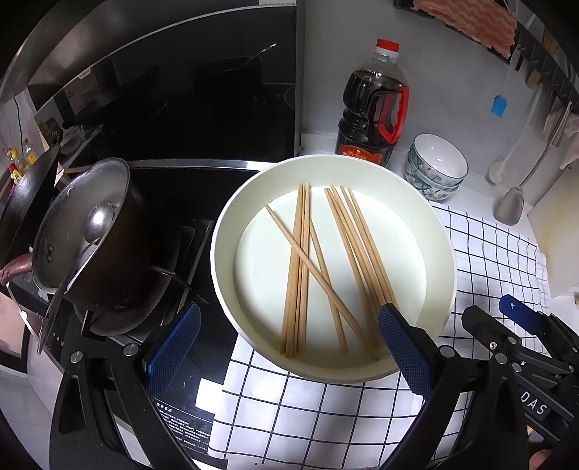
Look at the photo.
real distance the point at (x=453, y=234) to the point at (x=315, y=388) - 339 millimeters
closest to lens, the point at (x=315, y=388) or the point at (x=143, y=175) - the point at (x=315, y=388)
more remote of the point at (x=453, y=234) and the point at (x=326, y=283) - the point at (x=453, y=234)
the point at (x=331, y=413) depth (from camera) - 199 millimeters
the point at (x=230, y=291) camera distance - 235 millimeters
